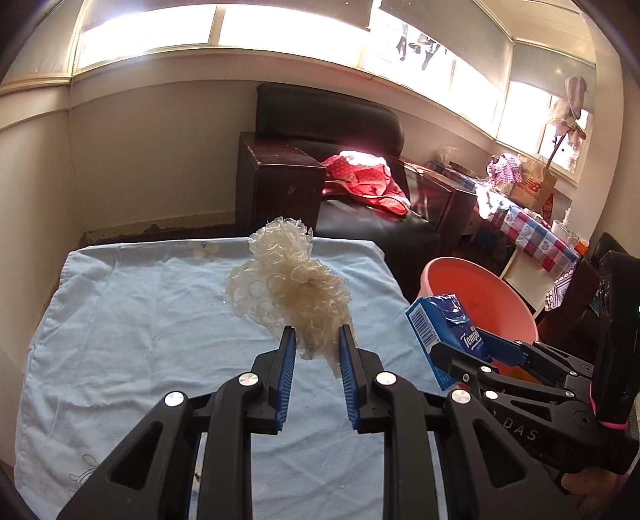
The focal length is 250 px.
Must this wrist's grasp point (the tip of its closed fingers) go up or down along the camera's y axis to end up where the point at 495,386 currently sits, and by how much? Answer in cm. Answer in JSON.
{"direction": "down", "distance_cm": 2.9}

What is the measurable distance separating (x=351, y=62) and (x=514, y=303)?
4.706 feet

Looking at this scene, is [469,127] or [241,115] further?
[469,127]

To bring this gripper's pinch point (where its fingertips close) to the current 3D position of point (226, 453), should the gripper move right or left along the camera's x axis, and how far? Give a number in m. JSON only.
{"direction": "left", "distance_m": 0.022}

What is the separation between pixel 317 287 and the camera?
0.450 feet

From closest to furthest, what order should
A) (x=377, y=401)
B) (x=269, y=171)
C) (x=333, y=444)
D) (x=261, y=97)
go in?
(x=377, y=401), (x=333, y=444), (x=269, y=171), (x=261, y=97)

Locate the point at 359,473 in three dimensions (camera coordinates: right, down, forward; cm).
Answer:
(3.5, 16.6, 15.1)

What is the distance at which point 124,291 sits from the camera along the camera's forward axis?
0.250m

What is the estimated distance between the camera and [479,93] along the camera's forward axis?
4.426ft

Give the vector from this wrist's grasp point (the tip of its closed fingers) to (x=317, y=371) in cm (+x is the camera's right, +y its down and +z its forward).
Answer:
(-0.1, 6.5, 10.1)

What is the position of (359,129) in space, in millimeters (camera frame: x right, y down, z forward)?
(205, -713, 1072)

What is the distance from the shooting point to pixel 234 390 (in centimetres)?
6.9

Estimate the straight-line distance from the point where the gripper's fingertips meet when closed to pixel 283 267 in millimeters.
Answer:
42

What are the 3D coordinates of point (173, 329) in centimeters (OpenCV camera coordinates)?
(-15.9, 6.3, 23.2)

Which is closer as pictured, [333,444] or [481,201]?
[333,444]

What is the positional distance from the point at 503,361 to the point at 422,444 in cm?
16.9

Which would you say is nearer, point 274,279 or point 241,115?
point 274,279

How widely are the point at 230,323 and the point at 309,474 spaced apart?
0.176 m

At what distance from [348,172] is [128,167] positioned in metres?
1.081

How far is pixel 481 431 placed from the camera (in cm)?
4.9

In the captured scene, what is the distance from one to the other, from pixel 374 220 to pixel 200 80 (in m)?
1.015

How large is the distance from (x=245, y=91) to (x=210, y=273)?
3.500 ft

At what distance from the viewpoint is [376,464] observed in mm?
158

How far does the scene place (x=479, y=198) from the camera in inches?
52.39

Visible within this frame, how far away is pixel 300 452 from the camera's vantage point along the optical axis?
16.3cm

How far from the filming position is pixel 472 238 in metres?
1.833

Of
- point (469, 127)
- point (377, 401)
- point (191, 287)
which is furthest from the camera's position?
point (469, 127)
